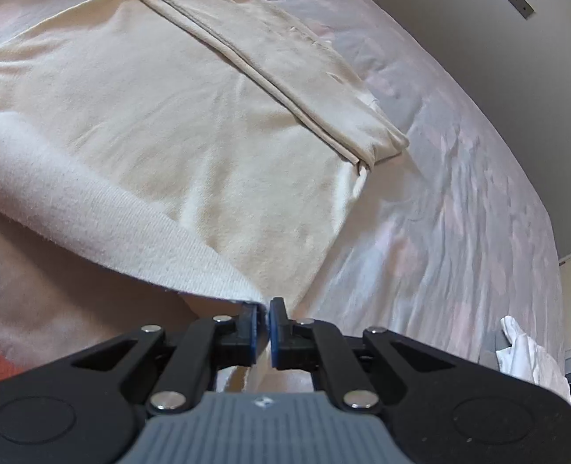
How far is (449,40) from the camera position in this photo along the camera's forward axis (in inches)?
57.56

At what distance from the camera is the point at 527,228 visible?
770 millimetres

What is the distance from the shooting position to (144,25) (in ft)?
1.052

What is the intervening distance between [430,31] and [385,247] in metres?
1.775

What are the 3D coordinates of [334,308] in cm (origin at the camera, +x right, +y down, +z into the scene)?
(4.4, 6.9, 28.9)

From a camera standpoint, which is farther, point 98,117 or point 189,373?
point 98,117

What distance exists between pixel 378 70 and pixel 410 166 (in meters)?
0.252

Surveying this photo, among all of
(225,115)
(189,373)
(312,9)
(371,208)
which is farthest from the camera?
(312,9)

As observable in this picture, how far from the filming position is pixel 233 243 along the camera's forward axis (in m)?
0.254

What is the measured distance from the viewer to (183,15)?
1.177 ft

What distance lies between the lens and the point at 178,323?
0.190 m

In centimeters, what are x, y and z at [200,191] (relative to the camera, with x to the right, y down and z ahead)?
(-7.0, -3.3, 26.1)

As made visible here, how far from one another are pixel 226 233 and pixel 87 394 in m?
0.207

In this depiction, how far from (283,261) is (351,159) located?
0.172m

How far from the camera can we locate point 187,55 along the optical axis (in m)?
0.331

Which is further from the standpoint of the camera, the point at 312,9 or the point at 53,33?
the point at 312,9

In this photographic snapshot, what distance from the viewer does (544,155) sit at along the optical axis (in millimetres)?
1525
